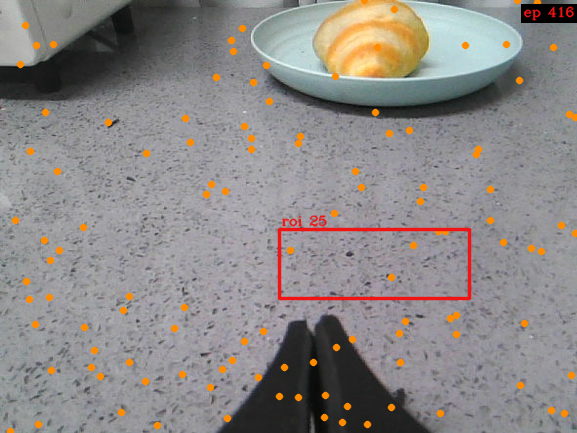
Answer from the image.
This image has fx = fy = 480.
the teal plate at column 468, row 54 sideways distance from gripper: 12.6 cm to the right
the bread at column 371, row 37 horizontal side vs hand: right
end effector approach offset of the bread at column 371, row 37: 24.8 cm
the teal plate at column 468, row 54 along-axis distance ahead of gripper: 31.0 cm
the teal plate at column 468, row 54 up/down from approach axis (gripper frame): 6.3 cm up
